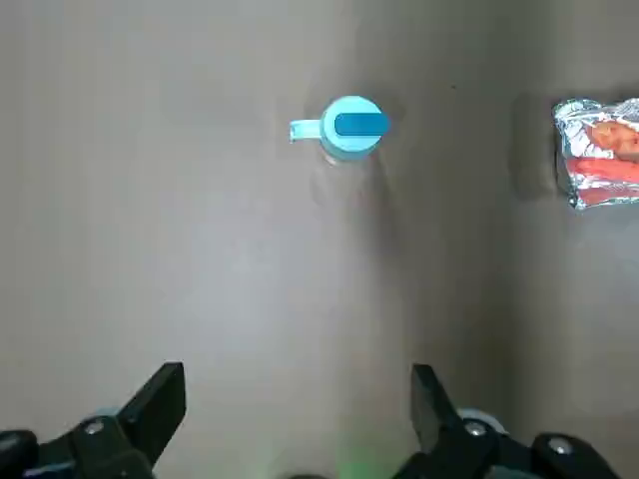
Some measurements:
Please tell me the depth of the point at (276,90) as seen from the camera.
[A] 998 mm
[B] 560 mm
[B] 560 mm
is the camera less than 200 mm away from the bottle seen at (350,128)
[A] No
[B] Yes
[A] No
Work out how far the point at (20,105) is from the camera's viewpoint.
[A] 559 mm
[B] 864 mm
[A] 559 mm
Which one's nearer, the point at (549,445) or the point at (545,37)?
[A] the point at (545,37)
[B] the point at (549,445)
[B] the point at (549,445)
